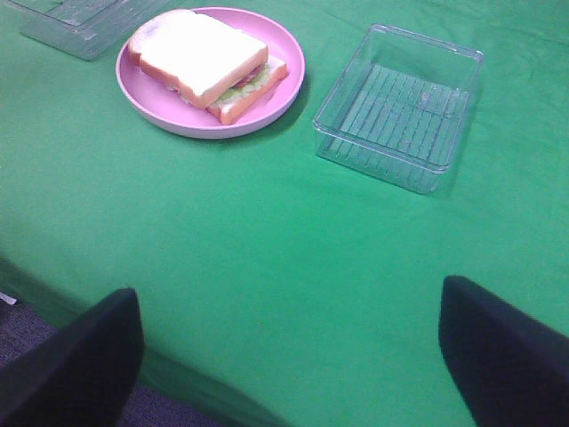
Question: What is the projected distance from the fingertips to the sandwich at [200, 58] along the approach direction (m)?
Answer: Approximately 0.411 m

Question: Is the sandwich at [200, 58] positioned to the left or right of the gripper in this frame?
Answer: Left

